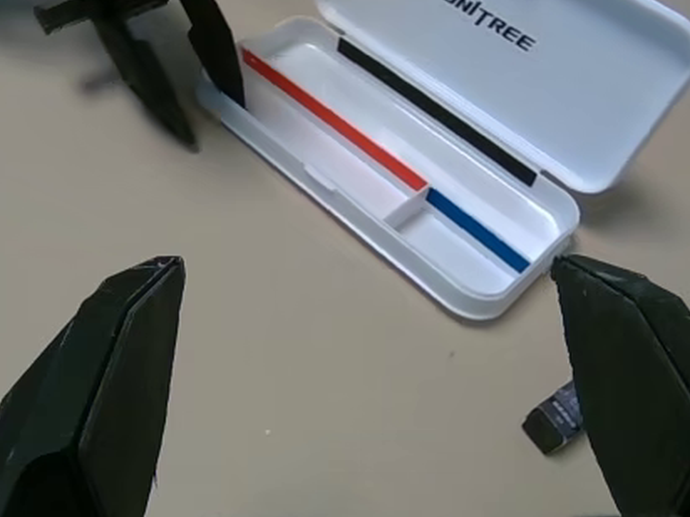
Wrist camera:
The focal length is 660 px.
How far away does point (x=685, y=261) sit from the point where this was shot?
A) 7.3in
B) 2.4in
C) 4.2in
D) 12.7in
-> D
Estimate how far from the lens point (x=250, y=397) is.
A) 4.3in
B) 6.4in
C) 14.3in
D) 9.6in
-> D
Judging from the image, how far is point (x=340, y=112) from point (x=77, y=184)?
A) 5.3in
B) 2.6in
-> A
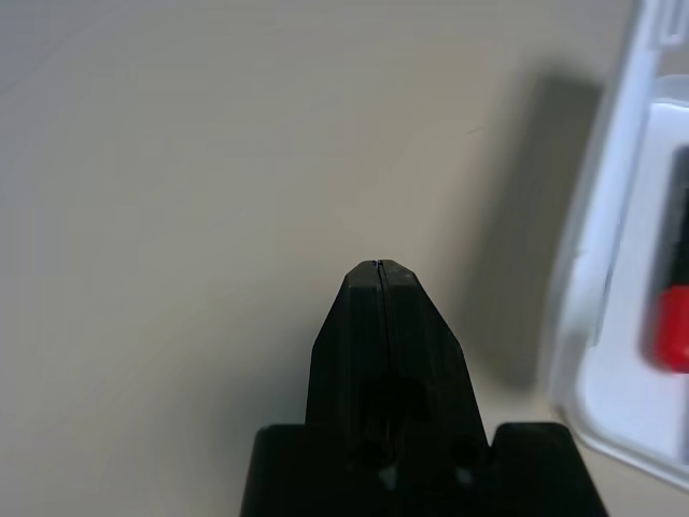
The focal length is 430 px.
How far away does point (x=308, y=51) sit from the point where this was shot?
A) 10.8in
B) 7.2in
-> A
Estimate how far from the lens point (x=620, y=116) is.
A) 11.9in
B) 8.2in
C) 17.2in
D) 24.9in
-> B
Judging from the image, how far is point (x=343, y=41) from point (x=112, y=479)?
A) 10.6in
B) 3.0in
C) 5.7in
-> A
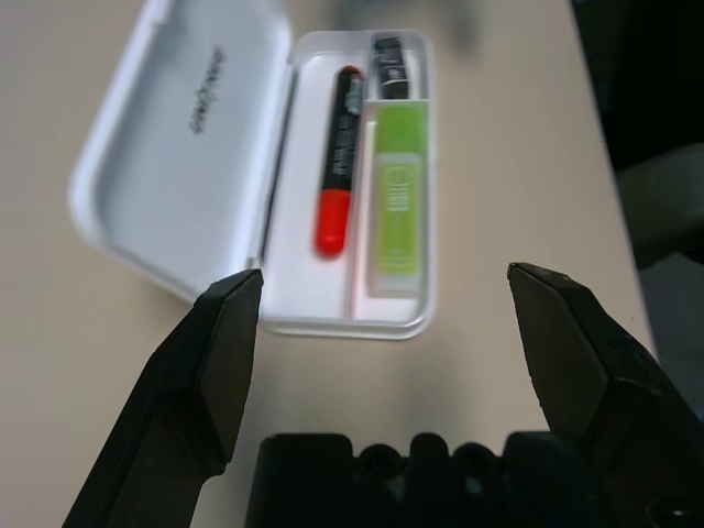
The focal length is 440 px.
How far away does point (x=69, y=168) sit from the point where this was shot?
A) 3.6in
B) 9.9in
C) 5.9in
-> B
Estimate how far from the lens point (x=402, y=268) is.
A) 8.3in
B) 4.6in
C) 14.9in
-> A
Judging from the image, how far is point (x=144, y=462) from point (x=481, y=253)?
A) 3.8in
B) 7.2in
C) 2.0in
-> B
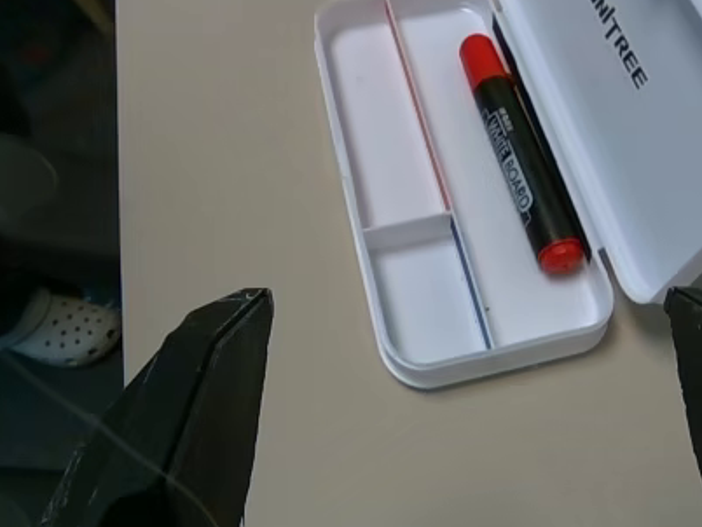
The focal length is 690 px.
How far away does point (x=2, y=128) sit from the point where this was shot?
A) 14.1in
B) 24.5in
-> B
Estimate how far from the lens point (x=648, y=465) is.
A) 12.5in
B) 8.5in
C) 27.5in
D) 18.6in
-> B
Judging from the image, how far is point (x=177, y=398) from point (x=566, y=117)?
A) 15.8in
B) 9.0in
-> B
